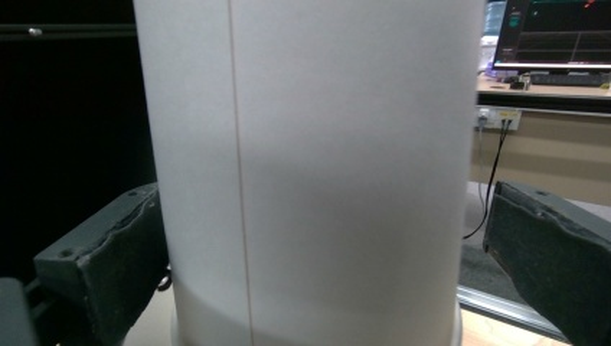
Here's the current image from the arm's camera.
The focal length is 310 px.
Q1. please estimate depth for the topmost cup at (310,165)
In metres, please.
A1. Roughly 0.055 metres from the viewpoint.

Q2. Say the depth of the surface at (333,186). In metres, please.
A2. Depth: 0.048 metres.

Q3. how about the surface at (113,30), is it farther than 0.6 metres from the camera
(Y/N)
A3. Y

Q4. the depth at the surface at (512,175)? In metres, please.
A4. About 1.351 metres from the camera.

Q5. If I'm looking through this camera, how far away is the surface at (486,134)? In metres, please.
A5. Around 1.335 metres.

